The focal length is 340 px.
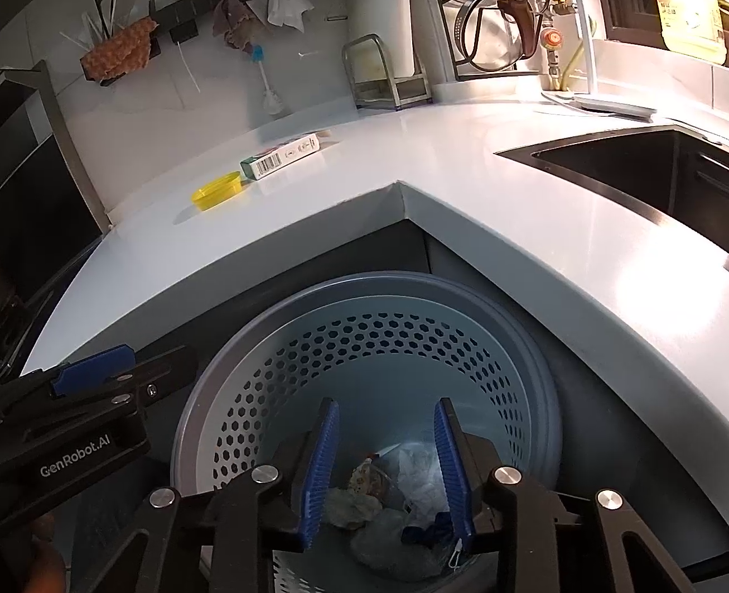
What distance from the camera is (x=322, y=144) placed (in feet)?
1.590

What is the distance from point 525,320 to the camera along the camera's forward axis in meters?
0.205

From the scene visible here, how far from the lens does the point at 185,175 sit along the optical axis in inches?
27.40

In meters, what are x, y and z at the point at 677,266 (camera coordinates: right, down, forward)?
(0.158, -0.021, 0.120)

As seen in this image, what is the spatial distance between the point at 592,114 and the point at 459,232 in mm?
384

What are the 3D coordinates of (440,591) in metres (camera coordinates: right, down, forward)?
(0.032, 0.129, 0.107)

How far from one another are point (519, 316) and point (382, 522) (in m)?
0.275

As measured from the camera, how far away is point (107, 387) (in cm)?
9.8

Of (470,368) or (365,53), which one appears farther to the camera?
(365,53)

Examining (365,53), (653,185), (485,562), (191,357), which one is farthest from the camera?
(365,53)

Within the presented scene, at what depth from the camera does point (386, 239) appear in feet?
1.007

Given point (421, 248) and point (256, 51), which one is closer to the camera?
point (421, 248)

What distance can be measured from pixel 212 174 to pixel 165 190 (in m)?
0.187

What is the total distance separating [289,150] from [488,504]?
45.1cm

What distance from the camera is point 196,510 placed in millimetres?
65

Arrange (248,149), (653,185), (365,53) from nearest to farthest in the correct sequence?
(653,185) < (365,53) < (248,149)

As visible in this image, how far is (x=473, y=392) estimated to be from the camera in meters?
0.283

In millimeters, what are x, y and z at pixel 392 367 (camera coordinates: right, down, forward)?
(28, 71, 338)

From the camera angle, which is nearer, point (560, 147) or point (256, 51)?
point (560, 147)

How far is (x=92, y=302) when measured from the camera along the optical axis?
297 millimetres

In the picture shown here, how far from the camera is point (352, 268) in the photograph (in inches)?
12.30

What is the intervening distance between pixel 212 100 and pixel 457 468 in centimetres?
83.4

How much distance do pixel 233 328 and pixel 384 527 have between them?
0.873ft
